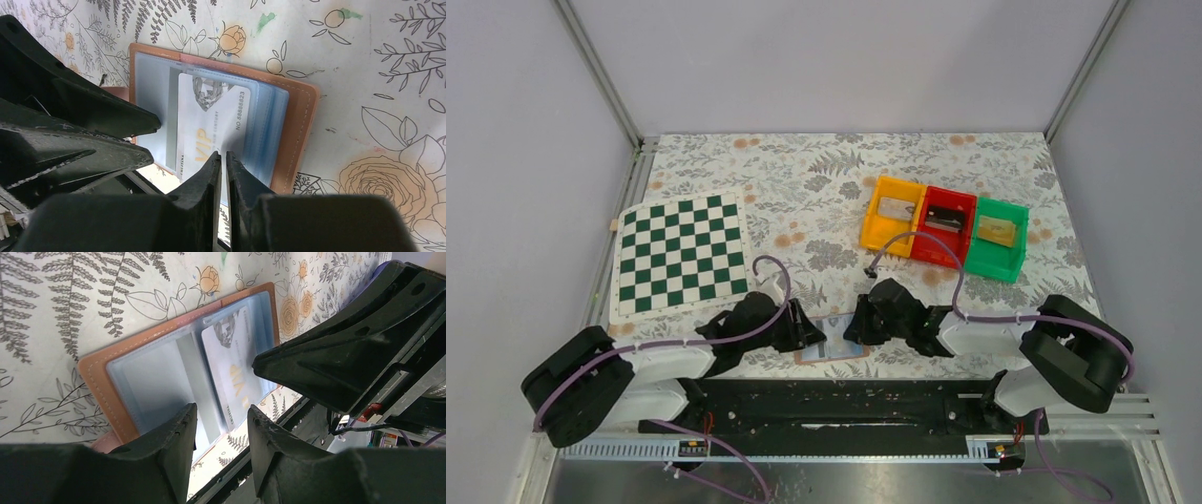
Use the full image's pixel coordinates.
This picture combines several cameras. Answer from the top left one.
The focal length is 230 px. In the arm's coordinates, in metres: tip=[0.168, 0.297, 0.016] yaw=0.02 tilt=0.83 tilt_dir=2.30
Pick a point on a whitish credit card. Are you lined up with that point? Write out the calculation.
Whitish credit card: at (210, 117)
Spot straight below the gripper: (227, 154)
Gap right in the image ≈ -0.014 m
Gap up in the image ≈ 0.023 m
Image right, in the arm's axes = (cos(yaw), sin(yaw)) = (cos(0.02), sin(0.02)) = (1.000, 0.020)
Image up, in the arm's axes = (-sin(yaw), cos(yaw)) = (-0.020, 1.000)
Move = gap right * image right + gap up * image up = -0.014 * (1.000, 0.020) + 0.023 * (-0.020, 1.000) = (-0.014, 0.023) m
Goal = tip + move = (0.168, 0.297) + (-0.014, 0.023) = (0.154, 0.320) m
Length of the move = sqrt((-0.014)^2 + 0.023^2) = 0.027 m
Lined up (within 0.02 m)? 0.027 >= 0.02, so no
